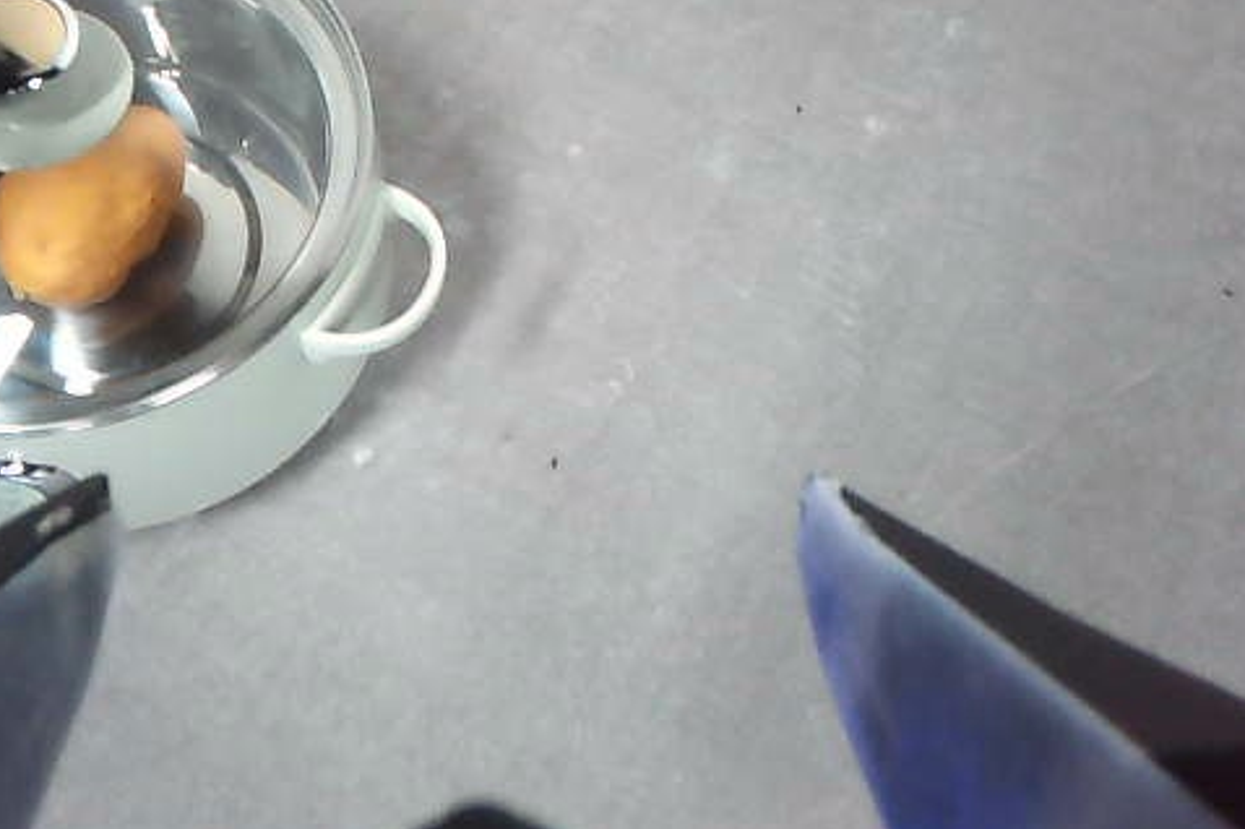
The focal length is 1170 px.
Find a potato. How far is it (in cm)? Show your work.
Position in the image: (74, 222)
Edge pixels: (1, 264), (184, 169)
Size in pixels = sqrt((184 - 1)^2 + (264 - 169)^2) = 206 px
Real size ≈ 8.1 cm
Depth = focal length * real size / size in pixels = 1170 * 8.1 / 206 = 46.0 cm
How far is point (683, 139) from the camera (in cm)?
61.0
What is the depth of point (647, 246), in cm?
58.1
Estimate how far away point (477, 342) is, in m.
0.554
